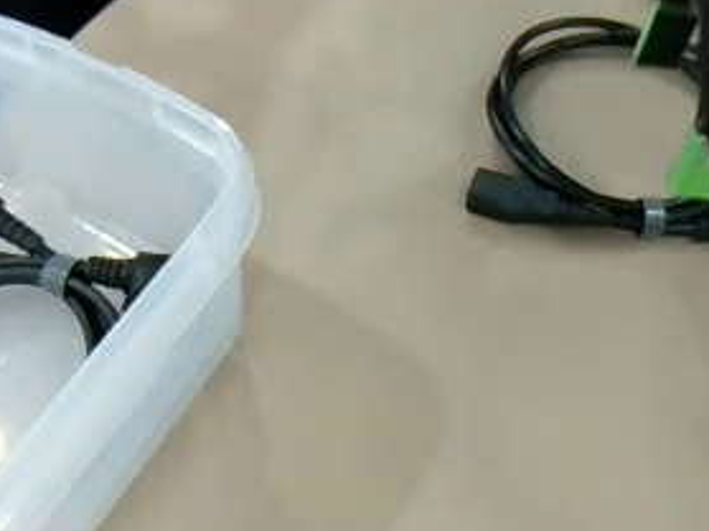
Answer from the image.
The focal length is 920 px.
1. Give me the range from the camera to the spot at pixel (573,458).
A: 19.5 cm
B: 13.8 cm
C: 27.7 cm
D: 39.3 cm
D
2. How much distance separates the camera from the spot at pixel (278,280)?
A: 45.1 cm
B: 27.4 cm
A
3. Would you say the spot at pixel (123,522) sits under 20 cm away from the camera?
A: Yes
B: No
B
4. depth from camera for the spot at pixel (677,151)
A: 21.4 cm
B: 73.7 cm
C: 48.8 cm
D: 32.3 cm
C
